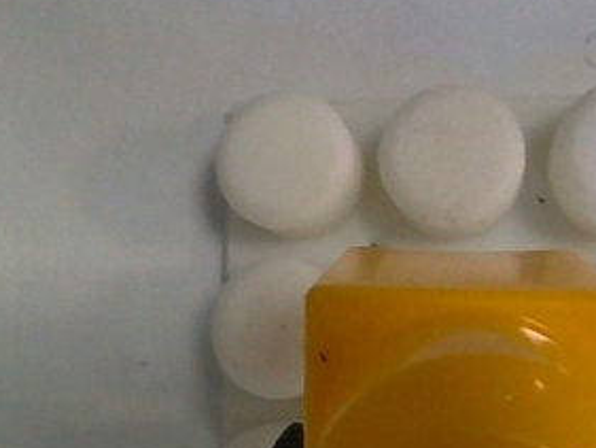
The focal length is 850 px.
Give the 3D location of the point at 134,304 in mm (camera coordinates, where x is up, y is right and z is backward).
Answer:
(-18, -35, -187)

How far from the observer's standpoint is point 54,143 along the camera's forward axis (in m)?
0.197

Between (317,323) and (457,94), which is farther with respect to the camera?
(457,94)

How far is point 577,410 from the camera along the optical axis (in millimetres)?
64

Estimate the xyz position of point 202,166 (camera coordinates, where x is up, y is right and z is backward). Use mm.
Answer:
(12, -20, -188)

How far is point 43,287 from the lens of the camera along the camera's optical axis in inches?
7.61

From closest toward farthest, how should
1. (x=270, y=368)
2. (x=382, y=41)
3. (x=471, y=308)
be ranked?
(x=471, y=308)
(x=270, y=368)
(x=382, y=41)

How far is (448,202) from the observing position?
0.494ft

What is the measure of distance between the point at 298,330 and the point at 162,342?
0.142 feet

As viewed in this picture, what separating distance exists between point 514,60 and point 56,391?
4.80 inches

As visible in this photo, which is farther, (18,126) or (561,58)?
(18,126)

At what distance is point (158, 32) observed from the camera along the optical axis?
0.195 meters

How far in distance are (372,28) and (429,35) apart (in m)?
0.012

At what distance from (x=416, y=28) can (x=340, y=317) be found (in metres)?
0.116

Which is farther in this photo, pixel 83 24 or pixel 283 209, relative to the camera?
pixel 83 24

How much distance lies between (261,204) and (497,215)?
1.71 inches

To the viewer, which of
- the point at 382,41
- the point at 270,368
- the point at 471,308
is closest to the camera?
the point at 471,308

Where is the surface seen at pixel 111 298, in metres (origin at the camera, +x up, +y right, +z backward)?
(-0.017, -0.041, -0.189)

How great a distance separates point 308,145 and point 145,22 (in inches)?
2.34

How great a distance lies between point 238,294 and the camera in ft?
0.516

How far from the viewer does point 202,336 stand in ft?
0.599

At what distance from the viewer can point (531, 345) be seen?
0.073 metres

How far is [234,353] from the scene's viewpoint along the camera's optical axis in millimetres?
156
